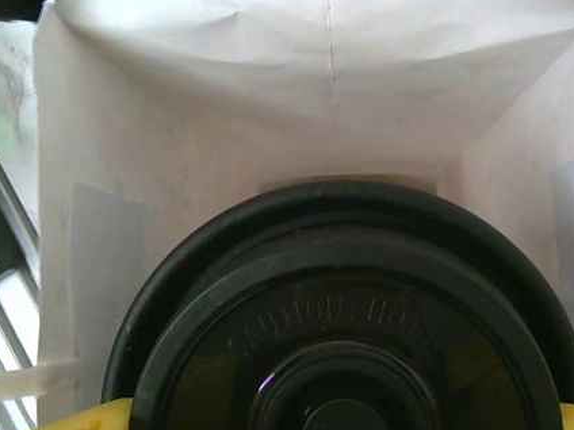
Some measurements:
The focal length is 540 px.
The paper bag located at 326,50 is how far from the spot at 307,427?
Answer: approx. 7.9 cm
If you measured straight from the spot at 532,317 to the takeout coffee located at 340,361 with a ruler, what would you get?
Answer: approx. 3.8 cm
How long would a straight line from the spot at 511,394 to the spot at 266,8 be?
Answer: approx. 8.6 cm
